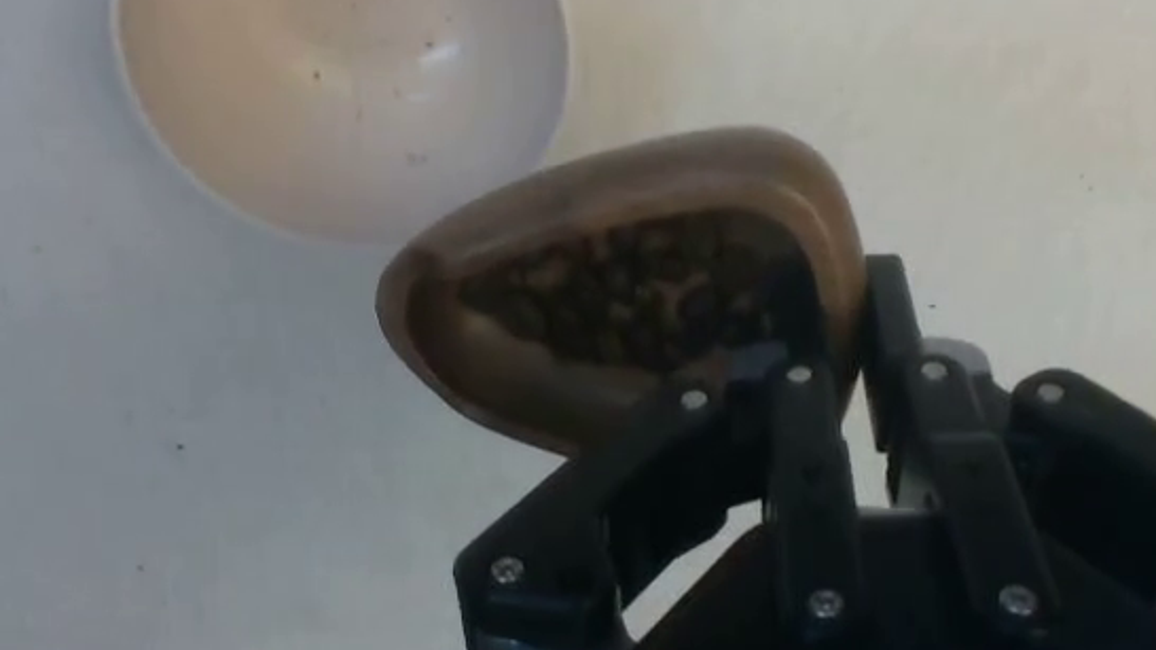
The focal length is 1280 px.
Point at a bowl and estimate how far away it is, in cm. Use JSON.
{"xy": [341, 83], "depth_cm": 39.6}
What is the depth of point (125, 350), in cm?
46.1
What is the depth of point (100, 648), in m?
0.559
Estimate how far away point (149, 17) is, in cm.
34.2
